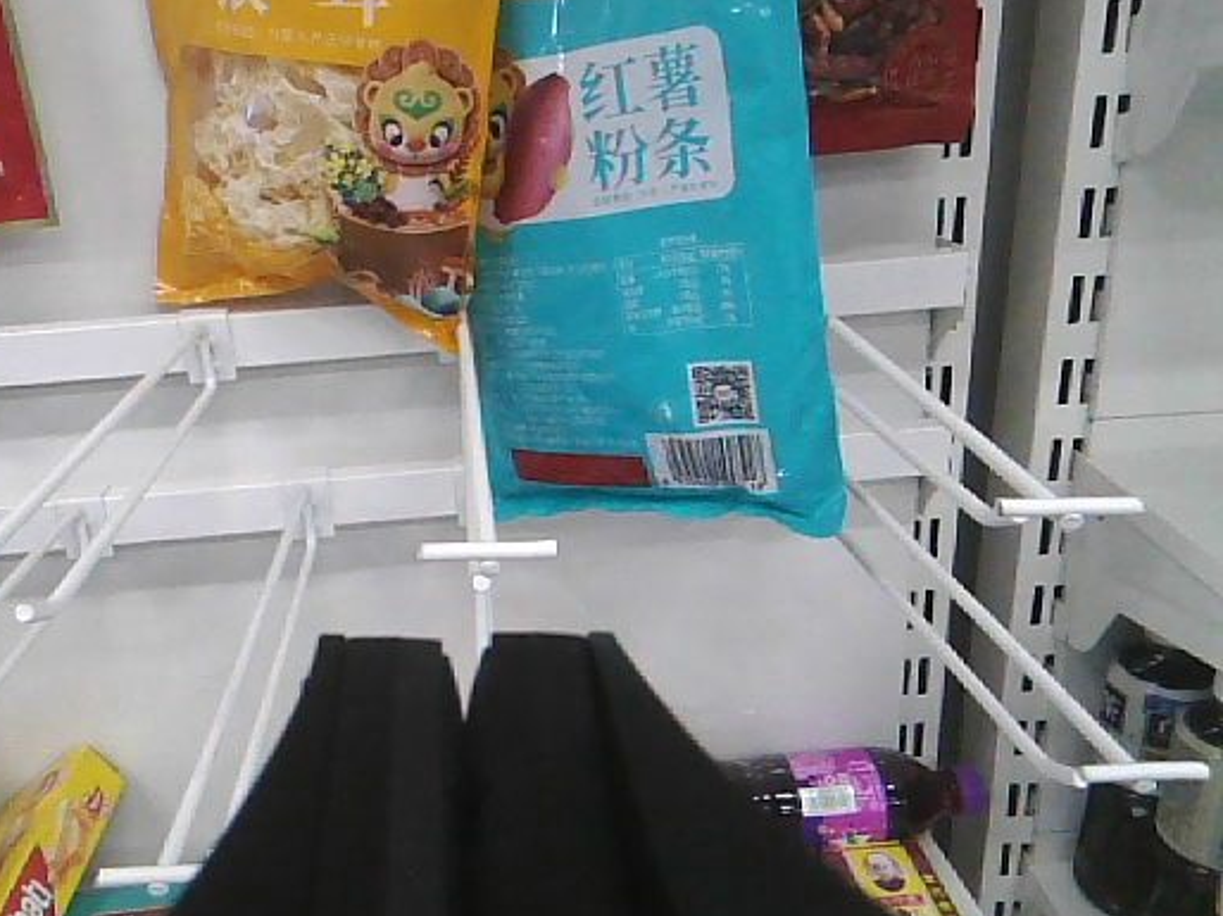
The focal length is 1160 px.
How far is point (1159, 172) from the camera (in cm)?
64.1
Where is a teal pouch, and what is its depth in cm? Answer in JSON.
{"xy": [653, 210], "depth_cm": 51.4}
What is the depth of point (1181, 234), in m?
0.654
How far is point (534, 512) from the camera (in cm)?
61.2
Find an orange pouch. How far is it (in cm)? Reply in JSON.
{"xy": [324, 91], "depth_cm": 52.3}
